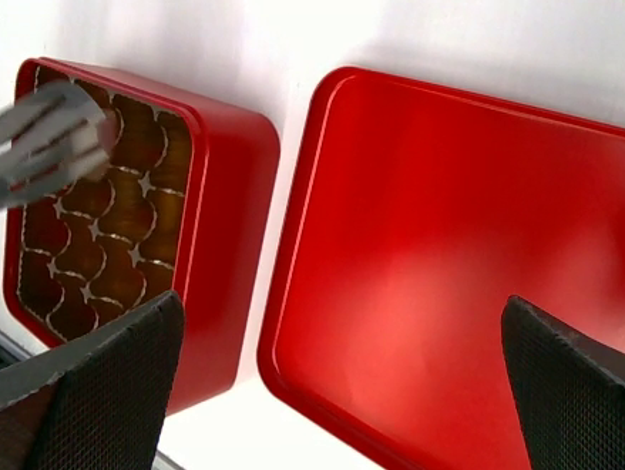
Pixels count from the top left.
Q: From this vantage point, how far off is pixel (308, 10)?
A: That's 29.5 centimetres.
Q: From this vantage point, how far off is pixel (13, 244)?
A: That's 40.9 centimetres.
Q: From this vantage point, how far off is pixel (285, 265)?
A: That's 31.7 centimetres.
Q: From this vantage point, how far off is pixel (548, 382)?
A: That's 11.0 centimetres.
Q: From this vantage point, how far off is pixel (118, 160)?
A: That's 34.1 centimetres.
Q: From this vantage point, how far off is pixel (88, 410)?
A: That's 9.9 centimetres.
